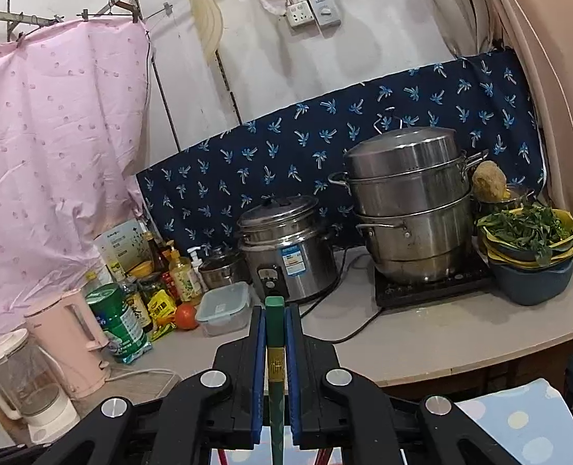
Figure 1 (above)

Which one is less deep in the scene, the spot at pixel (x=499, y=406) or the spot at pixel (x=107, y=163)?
the spot at pixel (x=499, y=406)

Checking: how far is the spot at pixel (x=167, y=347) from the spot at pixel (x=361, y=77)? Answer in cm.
105.4 centimeters

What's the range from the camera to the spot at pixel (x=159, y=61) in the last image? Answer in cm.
111.4 centimeters

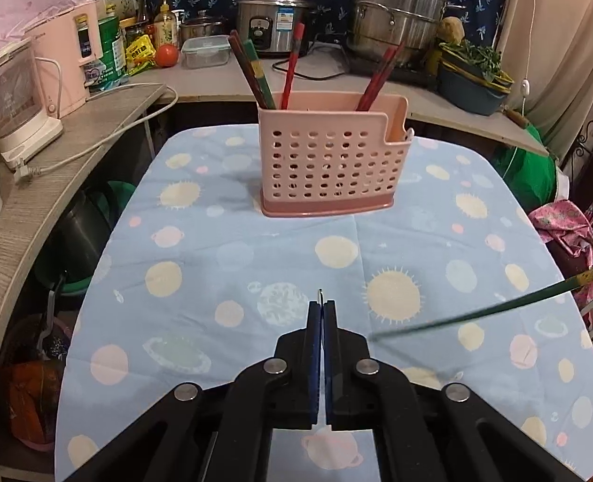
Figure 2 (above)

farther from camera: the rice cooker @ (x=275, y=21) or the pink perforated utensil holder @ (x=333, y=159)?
the rice cooker

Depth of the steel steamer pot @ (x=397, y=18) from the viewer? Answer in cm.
55.4 centimeters

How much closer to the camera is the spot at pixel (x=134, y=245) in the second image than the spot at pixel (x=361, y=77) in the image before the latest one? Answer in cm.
65.7 centimeters

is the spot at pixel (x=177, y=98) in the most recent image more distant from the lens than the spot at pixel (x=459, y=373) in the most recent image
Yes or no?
yes

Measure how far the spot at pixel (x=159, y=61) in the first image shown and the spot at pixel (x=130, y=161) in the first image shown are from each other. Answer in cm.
44.3 centimeters

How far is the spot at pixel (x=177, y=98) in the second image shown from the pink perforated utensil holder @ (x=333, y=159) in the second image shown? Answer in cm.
40.5 centimeters

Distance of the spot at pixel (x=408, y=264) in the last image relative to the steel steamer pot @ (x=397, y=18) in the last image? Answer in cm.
66.2 centimeters

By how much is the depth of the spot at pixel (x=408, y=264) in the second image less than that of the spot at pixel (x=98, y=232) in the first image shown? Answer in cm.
69.4 centimeters

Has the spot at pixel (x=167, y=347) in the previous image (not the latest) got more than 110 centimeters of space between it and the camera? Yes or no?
no

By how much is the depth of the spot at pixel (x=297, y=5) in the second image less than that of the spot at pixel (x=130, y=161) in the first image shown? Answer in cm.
49.6 centimeters

